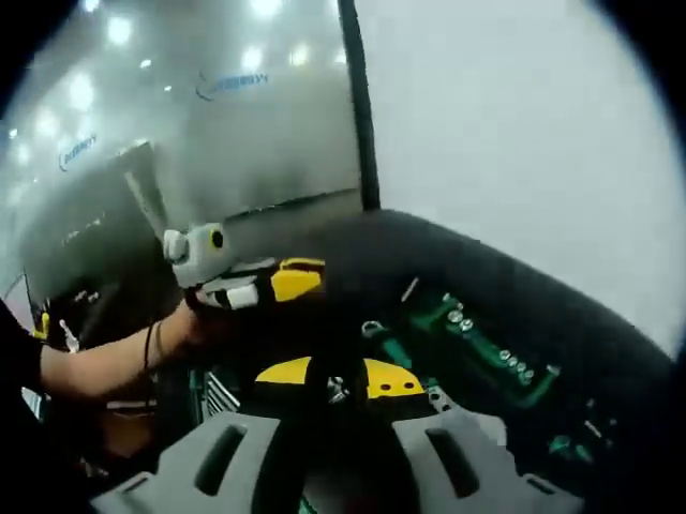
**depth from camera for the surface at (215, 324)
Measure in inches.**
10.1 in.

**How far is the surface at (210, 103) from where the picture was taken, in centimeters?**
50.1 cm.

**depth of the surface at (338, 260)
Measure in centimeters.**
46.0 cm.

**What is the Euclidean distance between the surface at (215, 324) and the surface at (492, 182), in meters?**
0.575 m.

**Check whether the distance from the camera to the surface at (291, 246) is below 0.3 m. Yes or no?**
No.

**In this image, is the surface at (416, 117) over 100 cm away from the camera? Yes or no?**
No.

